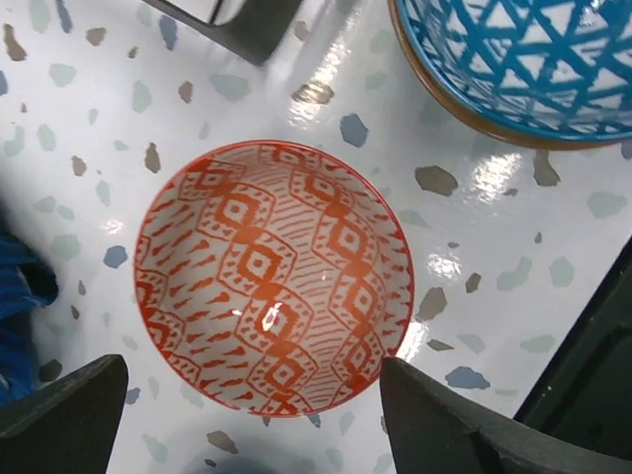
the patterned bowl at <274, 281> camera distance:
23.7 centimeters
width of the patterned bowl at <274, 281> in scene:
11.6 centimeters
